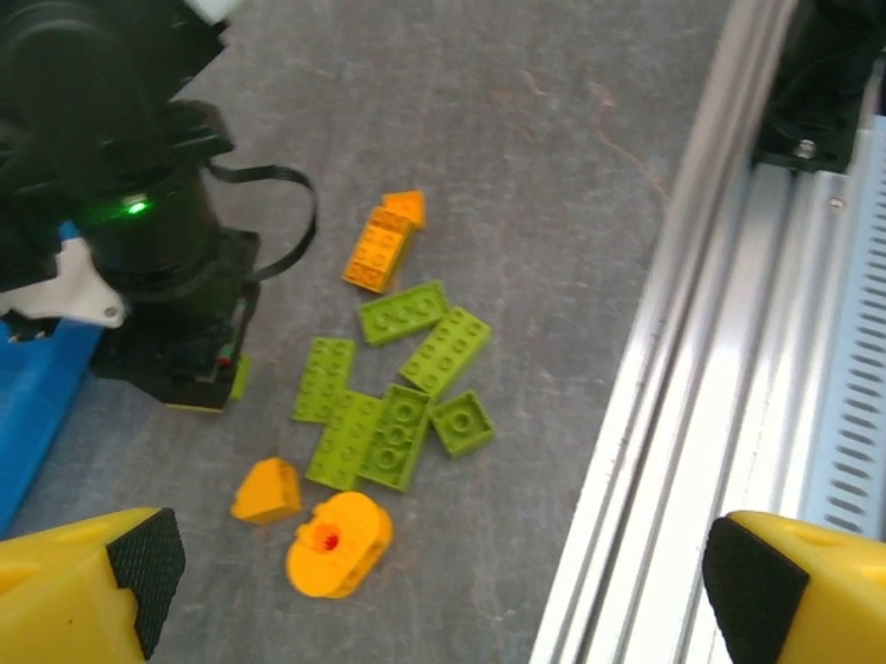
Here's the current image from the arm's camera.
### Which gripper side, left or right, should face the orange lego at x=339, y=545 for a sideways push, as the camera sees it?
left

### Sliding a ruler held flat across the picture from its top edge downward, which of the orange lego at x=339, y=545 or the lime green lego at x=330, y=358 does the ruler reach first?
the lime green lego

